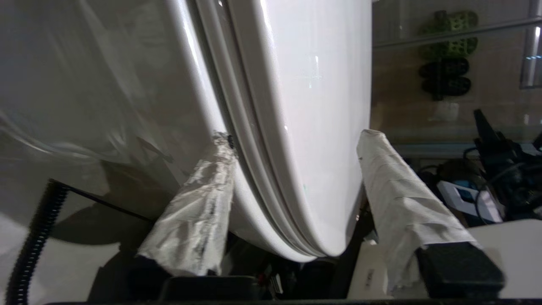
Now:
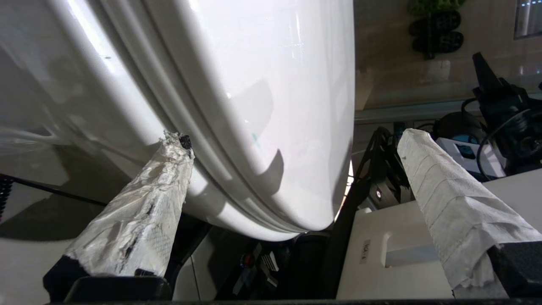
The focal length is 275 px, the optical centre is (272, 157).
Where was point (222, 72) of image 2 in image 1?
[289, 145]
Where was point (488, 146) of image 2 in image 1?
[486, 193]
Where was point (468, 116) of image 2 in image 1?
[469, 163]
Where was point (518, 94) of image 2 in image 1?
[512, 149]
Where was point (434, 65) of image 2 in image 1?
[442, 106]
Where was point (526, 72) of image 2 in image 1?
[529, 122]
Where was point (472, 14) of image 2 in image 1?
[480, 62]
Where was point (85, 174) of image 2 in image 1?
[123, 187]
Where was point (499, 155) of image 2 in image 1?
[497, 202]
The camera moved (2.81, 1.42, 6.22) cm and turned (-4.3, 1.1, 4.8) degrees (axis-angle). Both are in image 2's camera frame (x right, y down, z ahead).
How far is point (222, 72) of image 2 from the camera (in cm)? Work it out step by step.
Same point in image 1: (289, 145)
Lens distortion: small
Without the rotation = (289, 145) rotated by (4.3, -1.1, -4.8) degrees = (282, 123)
Disparity in x = 282 - 222 = 60 px
Pixels from centre = 282 - 272 = 10 px
Depth = (focal length × move right - pixels from centre × move ahead) / disparity = (275 × 2.81 - 10 × 6.22) / 60 = (772.75 - 62.2) / 60 = 710.55 / 60 = 11.8 cm
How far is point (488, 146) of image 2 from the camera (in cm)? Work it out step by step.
Same point in image 1: (486, 193)
Lens distortion: small
Without the rotation = (486, 193) rotated by (4.3, -1.1, -4.8) degrees = (478, 154)
Disparity in x = 478 - 488 = -10 px
Pixels from centre = 478 - 272 = 206 px
Depth = (focal length × move right - pixels from centre × move ahead) / disparity = (275 × 2.81 - 206 × 6.22) / (-10) = (772.75 - 1281.32) / (-10) = -508.57 / (-10) = 50.9 cm
